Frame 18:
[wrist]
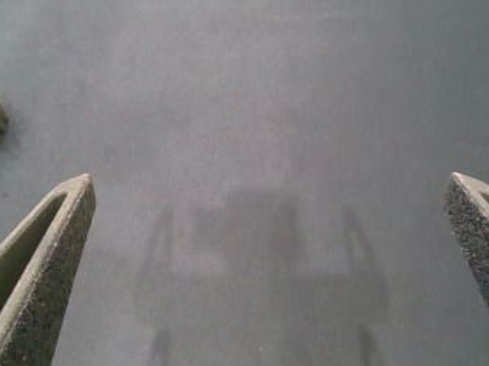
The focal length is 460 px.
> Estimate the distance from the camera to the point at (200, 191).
Roughly 26.5 cm
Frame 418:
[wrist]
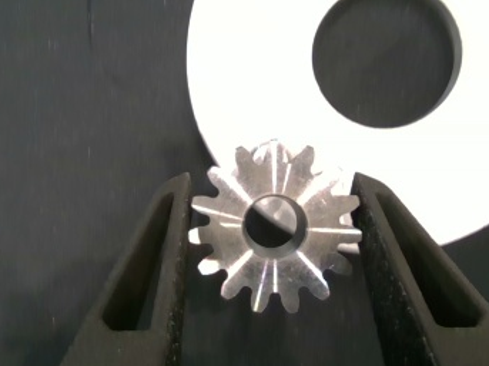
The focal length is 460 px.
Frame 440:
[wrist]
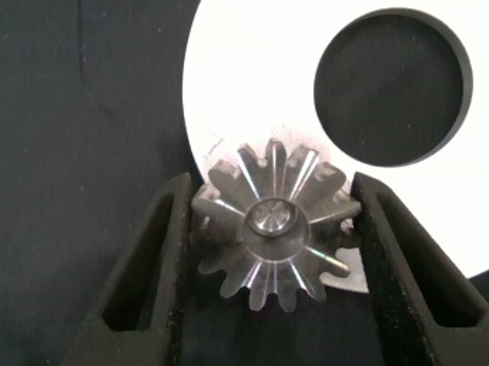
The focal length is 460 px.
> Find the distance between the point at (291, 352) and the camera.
Roughly 17.0 cm
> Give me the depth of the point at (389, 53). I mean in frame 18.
Roughly 31.8 cm
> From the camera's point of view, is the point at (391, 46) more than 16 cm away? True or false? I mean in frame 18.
True
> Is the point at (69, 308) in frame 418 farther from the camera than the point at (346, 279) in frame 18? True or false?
False
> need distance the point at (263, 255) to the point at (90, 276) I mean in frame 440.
Roughly 9.0 cm
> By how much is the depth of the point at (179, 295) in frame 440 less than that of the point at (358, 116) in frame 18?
20.7 cm
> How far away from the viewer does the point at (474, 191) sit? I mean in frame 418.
Roughly 16.3 cm
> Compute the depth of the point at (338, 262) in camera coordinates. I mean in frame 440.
Roughly 11.2 cm
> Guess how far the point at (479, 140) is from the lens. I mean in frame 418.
Roughly 16.1 cm
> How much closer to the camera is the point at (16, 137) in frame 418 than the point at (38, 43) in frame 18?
13.9 cm
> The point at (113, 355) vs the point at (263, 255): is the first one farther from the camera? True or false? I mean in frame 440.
False
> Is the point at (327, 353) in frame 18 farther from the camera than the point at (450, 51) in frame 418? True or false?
True
